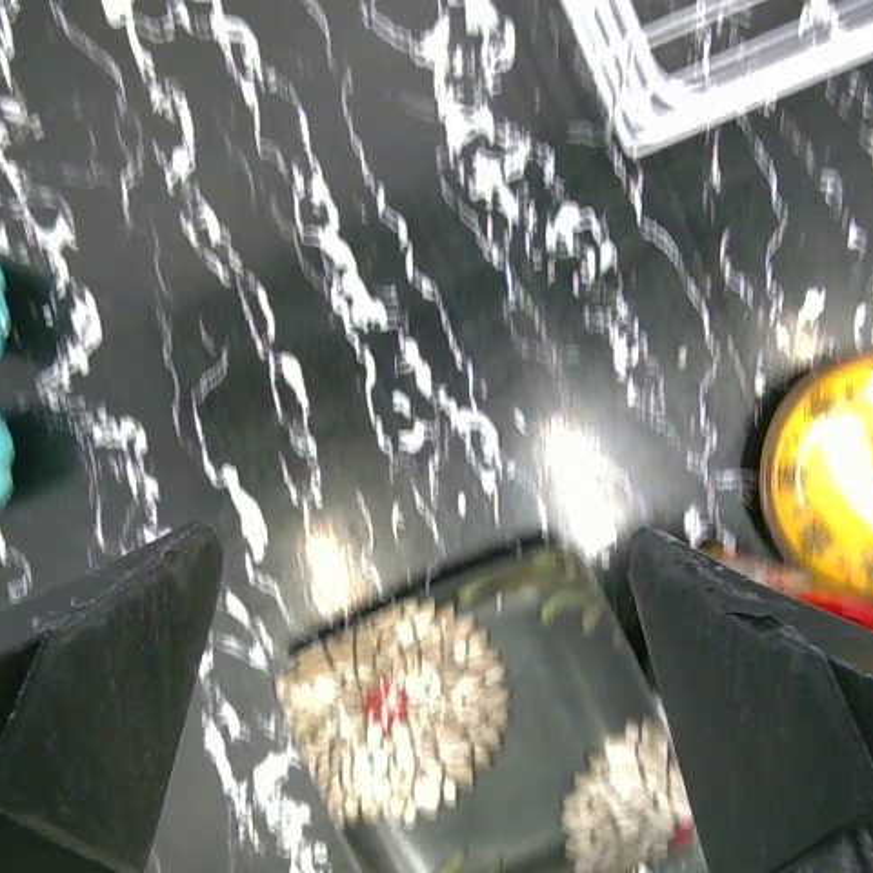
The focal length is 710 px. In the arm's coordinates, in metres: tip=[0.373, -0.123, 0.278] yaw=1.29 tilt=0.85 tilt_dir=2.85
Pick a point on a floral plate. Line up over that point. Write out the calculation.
Floral plate: at (453, 728)
Going straight down, the gripper lands at: (424, 469)
Offset right in the image ≈ 0.019 m
Offset up in the image ≈ -0.151 m
Image right, in the arm's axes = (cos(yaw), sin(yaw)) = (cos(1.29), sin(1.29)) = (0.277, 0.961)
Image up, in the arm's axes = (-sin(yaw), cos(yaw)) = (-0.961, 0.277)
Move = offset right * image right + offset up * image up = 0.019 * (0.277, 0.961) + (-0.151) * (-0.961, 0.277) = (0.150, -0.024) m
Target = tip + move = (0.373, -0.123) + (0.150, -0.024) = (0.523, -0.147) m
Length of the move = sqrt(0.150^2 + (-0.024)^2) = 0.152 m
Lined up before the move (within 0.02 m)? 0.152 >= 0.02, so no
